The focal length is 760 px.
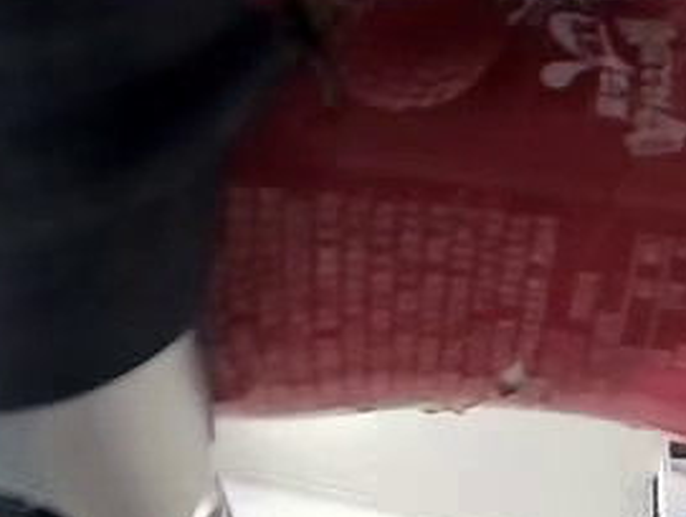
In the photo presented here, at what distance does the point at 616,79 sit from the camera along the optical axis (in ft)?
0.264

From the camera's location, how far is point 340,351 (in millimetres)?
84

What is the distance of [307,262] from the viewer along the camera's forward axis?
0.080m

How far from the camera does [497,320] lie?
0.272 ft

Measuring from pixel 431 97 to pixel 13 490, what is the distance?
0.055 m

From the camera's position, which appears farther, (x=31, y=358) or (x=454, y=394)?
(x=454, y=394)

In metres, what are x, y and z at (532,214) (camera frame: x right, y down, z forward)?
(0.020, -0.005, 0.078)

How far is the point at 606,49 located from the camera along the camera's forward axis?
8.2 centimetres

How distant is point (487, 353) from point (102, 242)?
0.044 meters

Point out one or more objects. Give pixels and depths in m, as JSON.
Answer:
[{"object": "red tub", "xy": [631, 224], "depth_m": 0.079}]

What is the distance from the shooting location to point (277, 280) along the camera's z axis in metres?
0.081

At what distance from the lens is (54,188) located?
2.25 inches

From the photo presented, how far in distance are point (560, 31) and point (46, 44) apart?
5.6 cm

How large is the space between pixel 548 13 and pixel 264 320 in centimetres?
4.7

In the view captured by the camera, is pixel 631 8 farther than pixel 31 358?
Yes

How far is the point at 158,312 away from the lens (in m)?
0.069

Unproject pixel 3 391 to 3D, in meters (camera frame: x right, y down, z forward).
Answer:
(-0.029, 0.011, 0.067)
